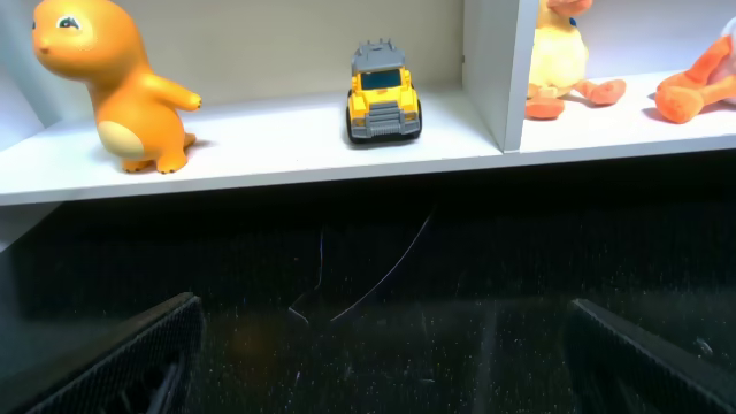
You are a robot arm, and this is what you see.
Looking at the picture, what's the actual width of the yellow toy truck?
2.1 inches
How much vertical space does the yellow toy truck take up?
2.7 inches
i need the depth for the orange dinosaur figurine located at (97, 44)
10.2 inches
